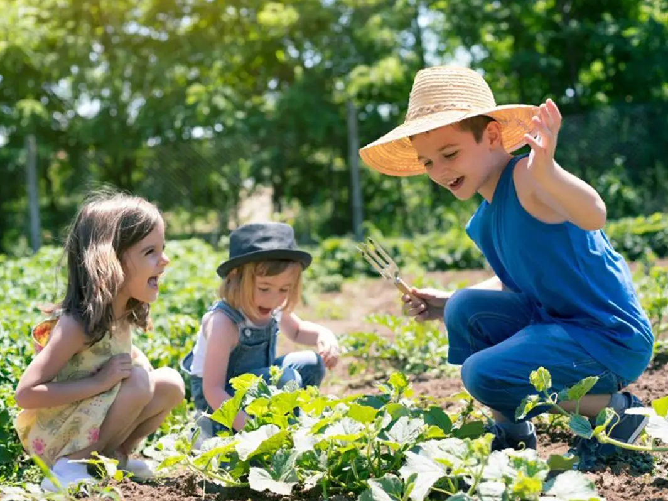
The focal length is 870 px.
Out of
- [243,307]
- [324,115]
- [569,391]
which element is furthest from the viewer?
[324,115]

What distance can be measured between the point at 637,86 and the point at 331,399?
43.2 ft

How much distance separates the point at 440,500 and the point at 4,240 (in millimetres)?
12347

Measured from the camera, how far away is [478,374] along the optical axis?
2684 mm

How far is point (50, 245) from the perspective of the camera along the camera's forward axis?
40.4 ft

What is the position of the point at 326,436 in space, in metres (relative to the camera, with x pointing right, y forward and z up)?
(-0.02, 2.17, -0.47)

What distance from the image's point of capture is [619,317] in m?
2.72

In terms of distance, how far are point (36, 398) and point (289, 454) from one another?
92cm

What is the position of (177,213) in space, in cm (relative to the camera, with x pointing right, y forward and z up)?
(-220, 1216, 52)

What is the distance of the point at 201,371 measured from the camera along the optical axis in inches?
130

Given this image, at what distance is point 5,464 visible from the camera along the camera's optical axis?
9.83ft

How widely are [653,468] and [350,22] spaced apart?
11298 mm

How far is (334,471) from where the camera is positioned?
2307 mm

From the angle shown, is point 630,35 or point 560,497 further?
point 630,35

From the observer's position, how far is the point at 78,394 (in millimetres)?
2750

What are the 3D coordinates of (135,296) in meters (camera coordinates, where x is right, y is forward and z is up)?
(-0.68, 2.94, -0.15)

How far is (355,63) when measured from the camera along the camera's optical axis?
12.9 metres

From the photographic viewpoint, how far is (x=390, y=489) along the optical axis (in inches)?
80.4

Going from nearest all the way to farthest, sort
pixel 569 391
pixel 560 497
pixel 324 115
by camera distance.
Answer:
pixel 560 497, pixel 569 391, pixel 324 115

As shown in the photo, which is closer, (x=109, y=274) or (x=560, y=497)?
(x=560, y=497)

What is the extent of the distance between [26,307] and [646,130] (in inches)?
411

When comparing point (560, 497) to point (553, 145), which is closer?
point (560, 497)

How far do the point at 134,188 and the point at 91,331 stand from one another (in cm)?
1022
